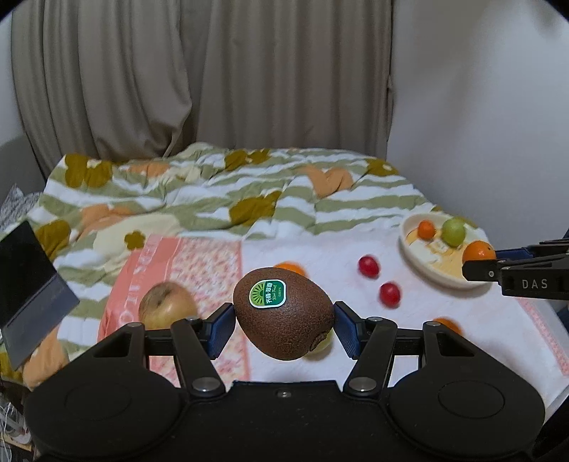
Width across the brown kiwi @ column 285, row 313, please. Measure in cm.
Around 5.7 centimetres, I'd say.

